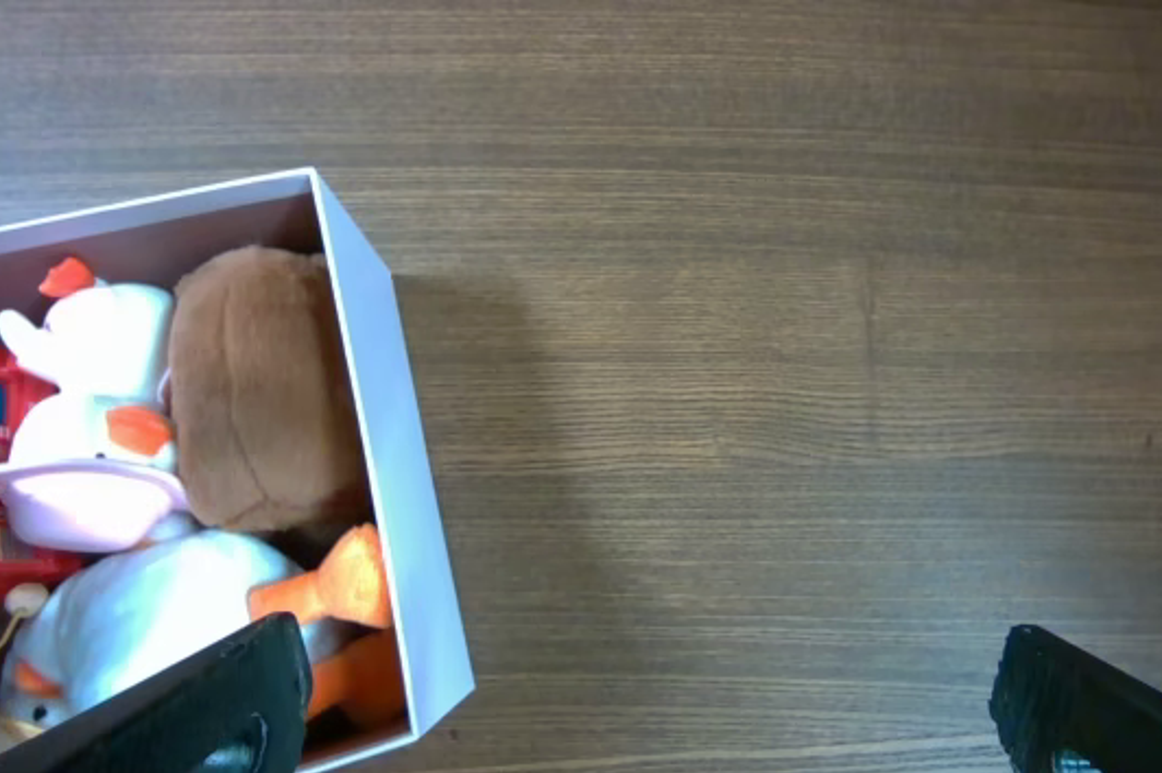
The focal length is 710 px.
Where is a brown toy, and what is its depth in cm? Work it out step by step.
Location: (261, 381)
Edge pixels: (240, 250), (280, 527)
Apparent size = √((280 − 240)² + (527 − 250)²) = 280 px
Real size ≈ 9.7 cm
Depth = focal length × real size / apparent size = 710 × 9.7 / 280 = 24.6 cm
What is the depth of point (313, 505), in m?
0.244
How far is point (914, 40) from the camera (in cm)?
38.5
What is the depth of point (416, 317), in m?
0.326
